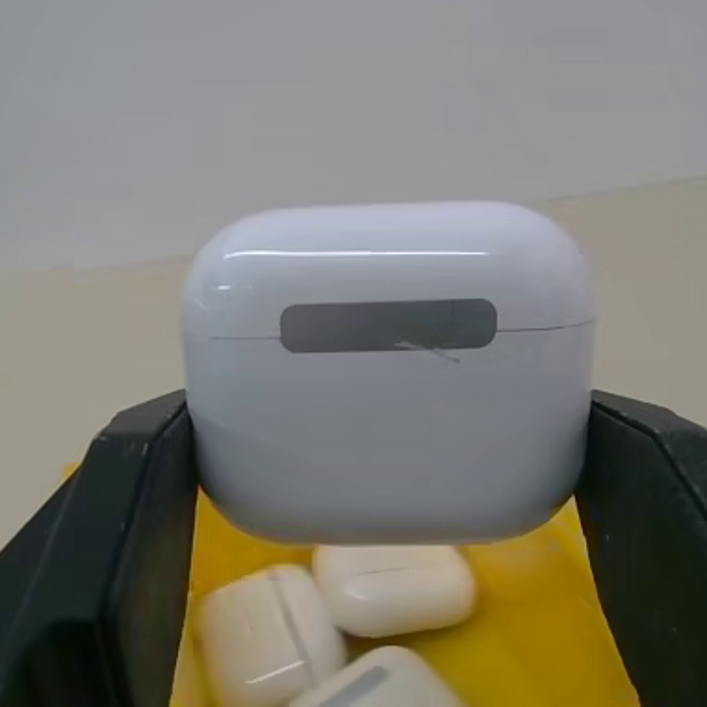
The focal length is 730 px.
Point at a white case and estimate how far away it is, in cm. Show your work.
Location: (388, 359)
Endpoints: (186, 372), (589, 372)
Size in the image = 589 - 186 = 403 px
Real size ≈ 4.7 cm
Depth = focal length * real size / size in the image = 730 * 4.7 / 403 = 8.5 cm
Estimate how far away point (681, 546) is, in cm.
6.8
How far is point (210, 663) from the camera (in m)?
0.228
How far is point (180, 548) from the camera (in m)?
0.085
